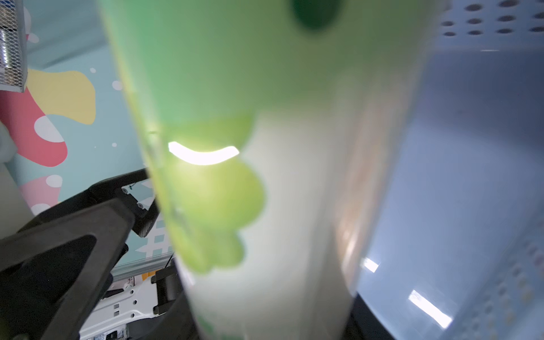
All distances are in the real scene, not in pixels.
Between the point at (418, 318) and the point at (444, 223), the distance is 4in.
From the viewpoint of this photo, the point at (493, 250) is 6in away.
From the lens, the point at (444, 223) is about 7in away.
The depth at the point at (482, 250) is 6in.
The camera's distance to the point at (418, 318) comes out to 7in.
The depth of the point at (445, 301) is 7in.
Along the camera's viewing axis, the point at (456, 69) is 6in out.
